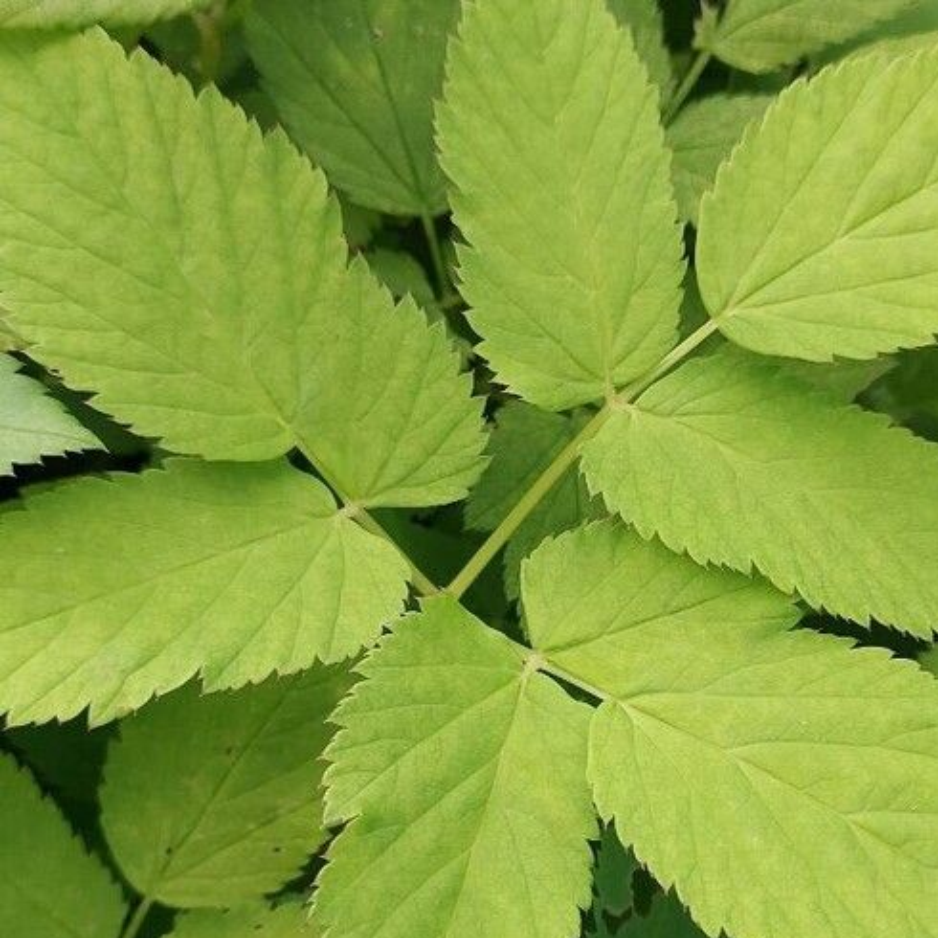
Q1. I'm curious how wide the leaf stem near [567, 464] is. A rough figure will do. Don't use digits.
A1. Two millimetres.

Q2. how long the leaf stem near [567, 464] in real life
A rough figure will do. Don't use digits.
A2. Forty-seven millimetres.

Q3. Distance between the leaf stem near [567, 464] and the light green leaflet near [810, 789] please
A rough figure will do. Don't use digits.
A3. Fifty-one millimetres.

